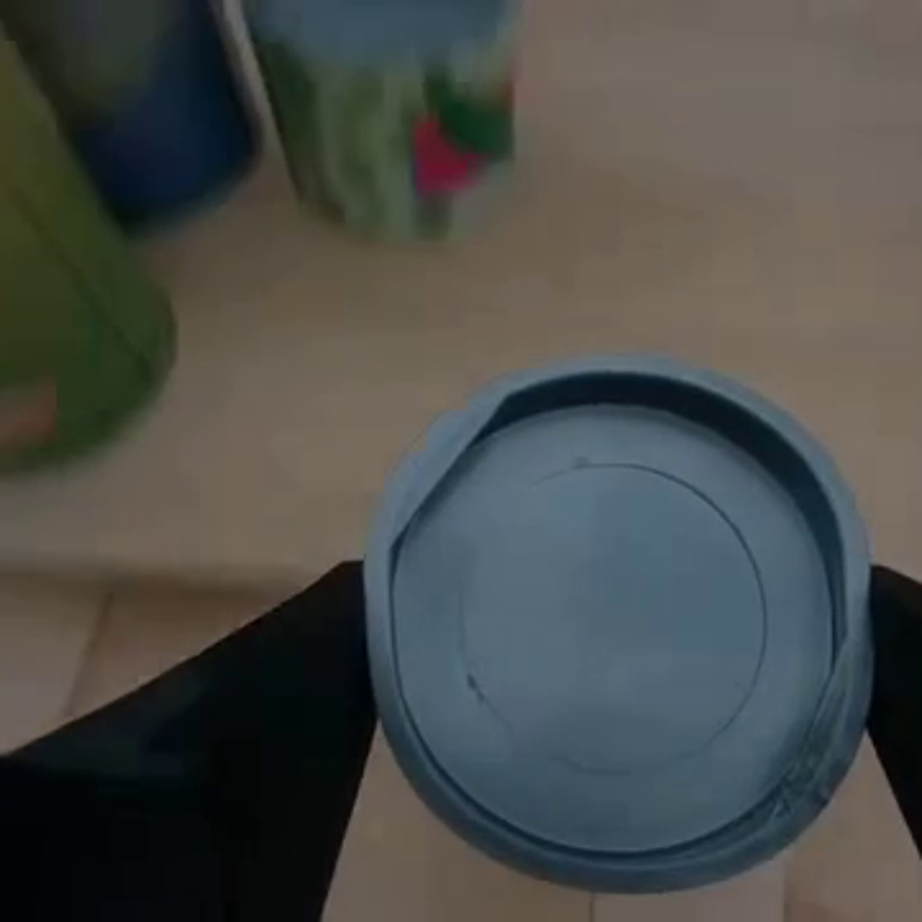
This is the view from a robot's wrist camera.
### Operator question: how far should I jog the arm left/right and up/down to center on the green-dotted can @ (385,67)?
left by 4.5 cm, then up by 7.5 cm

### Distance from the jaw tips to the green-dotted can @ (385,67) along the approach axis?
9.1 cm

